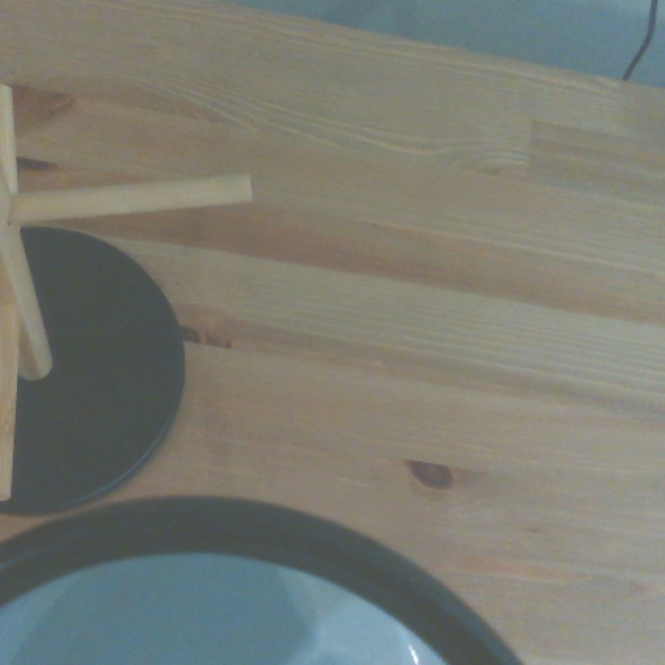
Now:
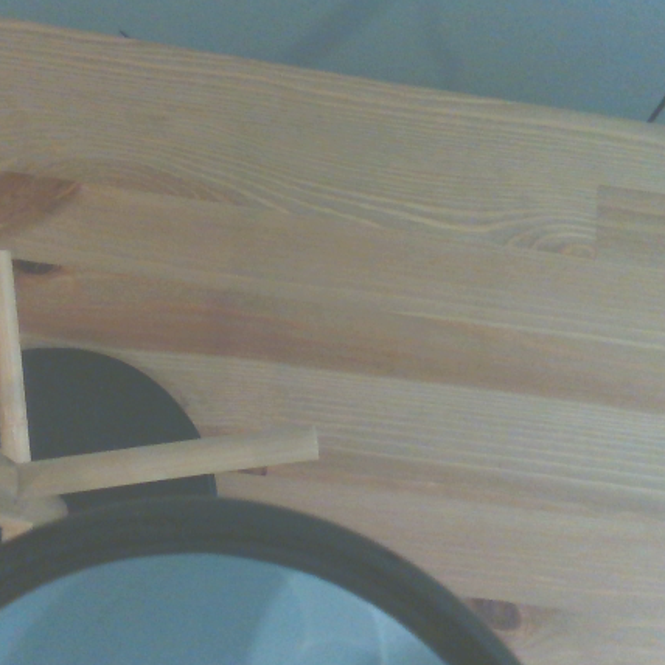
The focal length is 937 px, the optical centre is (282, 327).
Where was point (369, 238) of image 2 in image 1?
[328, 155]
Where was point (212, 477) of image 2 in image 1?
[181, 348]
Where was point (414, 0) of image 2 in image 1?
[390, 12]
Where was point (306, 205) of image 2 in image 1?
[274, 125]
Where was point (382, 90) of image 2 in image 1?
[344, 34]
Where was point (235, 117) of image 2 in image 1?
[214, 49]
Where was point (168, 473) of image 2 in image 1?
[132, 204]
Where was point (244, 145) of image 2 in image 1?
[221, 72]
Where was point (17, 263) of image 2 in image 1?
[17, 160]
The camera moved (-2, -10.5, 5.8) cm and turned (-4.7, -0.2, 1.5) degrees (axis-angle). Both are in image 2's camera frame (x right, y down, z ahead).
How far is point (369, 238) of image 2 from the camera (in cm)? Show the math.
Same point in image 1: (328, 155)
Lens distortion: small
Without the rotation = (328, 155) rotated by (4.7, 0.2, -1.5) degrees = (327, 73)
Shift in y = 73 − 238 = -165 px
Pixels from centre = 73 − 327 = -254 px
Depth = (focal length × move down − pixels from centre × move ahead) / shift = (937 × (-10.5) − (-254) × 5.8) / (-165) = (-9838.5 − (-1473.2)) / (-165) = -8365.3 / (-165) = 50.7 cm
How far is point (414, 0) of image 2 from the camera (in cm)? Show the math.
Same point in image 1: (390, 12)
Lens distortion: small
Without the rotation = (390, 12) rotated by (4.7, 0.2, -1.5) degrees = (387, -79)
Shift in y = -79 − 0 = -79 px
Pixels from centre = -79 − 327 = -406 px
Depth = (focal length × move down − pixels from centre × move ahead) / shift = (937 × (-10.5) − (-406) × 5.8) / (-79) = (-9838.5 − (-2354.8)) / (-79) = -7483.7 / (-79) = 94.7 cm
